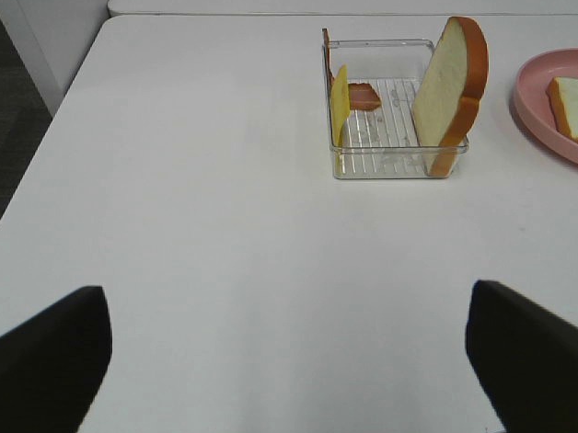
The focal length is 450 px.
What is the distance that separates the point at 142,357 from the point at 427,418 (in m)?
0.217

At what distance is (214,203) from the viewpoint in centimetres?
45.5

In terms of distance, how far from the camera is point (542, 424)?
9.3 centimetres

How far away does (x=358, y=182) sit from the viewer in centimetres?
47.3

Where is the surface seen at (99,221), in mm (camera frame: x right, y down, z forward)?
(-182, 4, 441)

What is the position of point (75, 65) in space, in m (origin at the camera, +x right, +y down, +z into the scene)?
(-0.285, -0.202, 0.604)

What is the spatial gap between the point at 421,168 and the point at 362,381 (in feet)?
0.731

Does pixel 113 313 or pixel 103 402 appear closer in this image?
pixel 103 402

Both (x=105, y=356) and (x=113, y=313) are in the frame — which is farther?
(x=113, y=313)

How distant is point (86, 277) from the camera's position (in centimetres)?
40.3

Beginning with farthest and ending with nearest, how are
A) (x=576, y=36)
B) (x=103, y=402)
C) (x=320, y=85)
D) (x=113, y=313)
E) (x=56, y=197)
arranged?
1. (x=576, y=36)
2. (x=320, y=85)
3. (x=56, y=197)
4. (x=113, y=313)
5. (x=103, y=402)

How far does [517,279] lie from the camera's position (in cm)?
40.3

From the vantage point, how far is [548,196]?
0.461 metres

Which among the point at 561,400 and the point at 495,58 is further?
the point at 495,58

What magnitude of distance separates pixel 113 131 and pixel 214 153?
12.5cm

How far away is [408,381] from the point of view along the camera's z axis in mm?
350

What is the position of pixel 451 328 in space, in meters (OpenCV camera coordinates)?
(0.131, 0.091, 0.375)

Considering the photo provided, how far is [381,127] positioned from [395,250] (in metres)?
0.170

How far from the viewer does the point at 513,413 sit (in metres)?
0.104

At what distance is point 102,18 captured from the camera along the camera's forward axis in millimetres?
672

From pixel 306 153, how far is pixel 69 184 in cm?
24.9

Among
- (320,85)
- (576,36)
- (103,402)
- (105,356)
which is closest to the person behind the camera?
(105,356)

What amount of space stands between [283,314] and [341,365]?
0.061 m
